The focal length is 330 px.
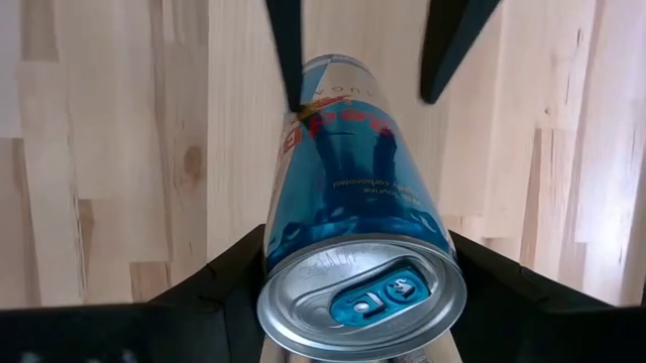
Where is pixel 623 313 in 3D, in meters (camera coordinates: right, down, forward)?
(0.038, 0.017, 0.042)

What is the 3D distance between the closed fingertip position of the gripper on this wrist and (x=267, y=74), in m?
0.194

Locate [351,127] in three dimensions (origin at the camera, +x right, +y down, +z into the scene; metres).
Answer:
(0.007, -0.017, 0.103)

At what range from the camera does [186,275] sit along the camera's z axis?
327 mm

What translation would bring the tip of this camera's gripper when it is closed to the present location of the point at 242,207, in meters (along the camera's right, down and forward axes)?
(-0.083, 0.003, 0.165)

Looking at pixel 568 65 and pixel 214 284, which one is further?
pixel 568 65

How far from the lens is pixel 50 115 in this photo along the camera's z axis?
299 mm

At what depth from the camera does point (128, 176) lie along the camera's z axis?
31.1 cm

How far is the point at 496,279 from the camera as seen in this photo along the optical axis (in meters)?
0.068

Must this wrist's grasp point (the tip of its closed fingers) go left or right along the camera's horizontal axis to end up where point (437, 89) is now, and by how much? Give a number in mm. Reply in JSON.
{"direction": "right", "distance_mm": 31}

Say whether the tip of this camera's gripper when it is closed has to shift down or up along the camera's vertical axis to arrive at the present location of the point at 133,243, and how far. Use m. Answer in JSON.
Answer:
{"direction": "down", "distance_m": 0.042}

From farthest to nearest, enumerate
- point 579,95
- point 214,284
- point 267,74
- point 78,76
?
point 579,95, point 78,76, point 267,74, point 214,284

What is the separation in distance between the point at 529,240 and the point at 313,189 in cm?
33.7

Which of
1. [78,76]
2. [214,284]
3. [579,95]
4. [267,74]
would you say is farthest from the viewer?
[579,95]

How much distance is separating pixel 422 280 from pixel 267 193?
0.212 m

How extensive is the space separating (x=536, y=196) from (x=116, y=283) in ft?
1.424

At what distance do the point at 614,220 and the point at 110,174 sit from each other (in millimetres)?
510

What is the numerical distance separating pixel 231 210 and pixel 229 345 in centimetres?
22.2

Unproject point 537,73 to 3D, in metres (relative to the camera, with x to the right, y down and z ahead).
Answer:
(0.202, -0.105, 0.313)

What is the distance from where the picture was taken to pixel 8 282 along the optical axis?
31.9cm

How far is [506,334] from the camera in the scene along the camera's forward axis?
0.065 metres

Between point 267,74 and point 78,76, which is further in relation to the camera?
point 78,76

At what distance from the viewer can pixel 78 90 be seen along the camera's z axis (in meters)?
0.297

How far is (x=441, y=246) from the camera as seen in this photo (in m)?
0.076

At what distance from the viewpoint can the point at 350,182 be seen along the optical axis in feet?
0.266

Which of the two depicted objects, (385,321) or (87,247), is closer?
(385,321)
